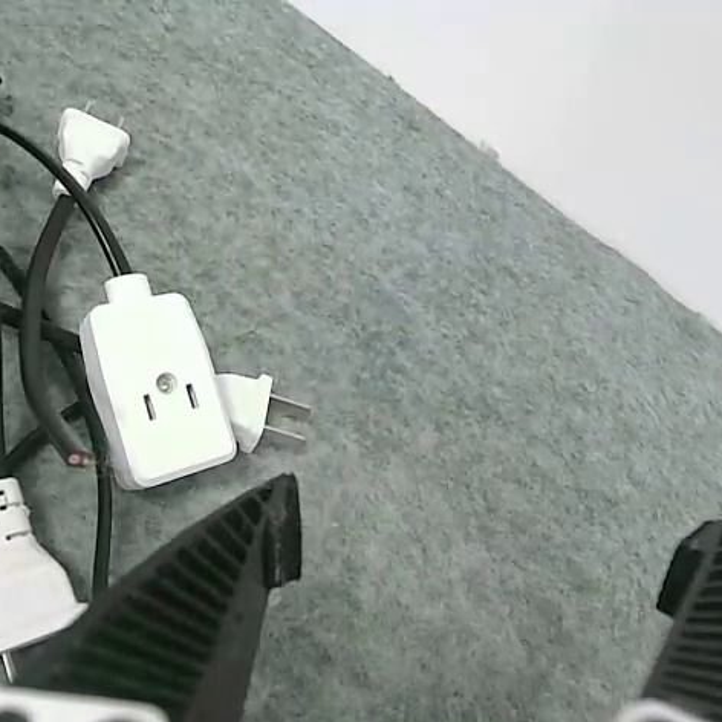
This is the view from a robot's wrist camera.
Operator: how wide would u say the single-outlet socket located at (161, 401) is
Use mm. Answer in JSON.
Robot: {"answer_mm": 34}
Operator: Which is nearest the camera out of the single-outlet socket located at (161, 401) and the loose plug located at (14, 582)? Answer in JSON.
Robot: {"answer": "loose plug"}
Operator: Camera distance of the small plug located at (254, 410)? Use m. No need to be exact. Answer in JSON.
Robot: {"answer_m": 0.22}
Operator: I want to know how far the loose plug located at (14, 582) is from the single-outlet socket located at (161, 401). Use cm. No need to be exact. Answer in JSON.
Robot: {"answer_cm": 6}
